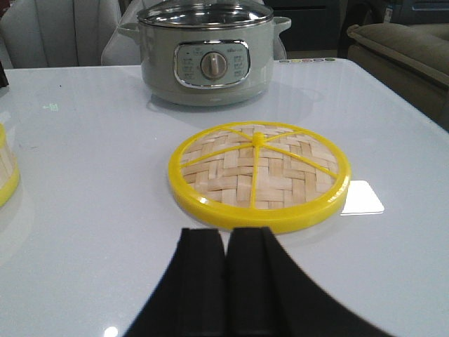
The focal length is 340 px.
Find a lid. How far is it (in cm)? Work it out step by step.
Pixel: (276, 175)
Edges: (168, 168), (348, 183)
Size in pixels = sqrt((348 - 168)^2 + (183 - 168)^2) = 181 px
Real size ≈ 20.7 cm
Distance from the camera = focal length * real size / size in pixels = 340 * 20.7 / 181 = 38.9 cm
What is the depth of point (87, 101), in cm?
65.4
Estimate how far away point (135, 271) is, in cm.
31.0
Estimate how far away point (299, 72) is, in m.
0.781
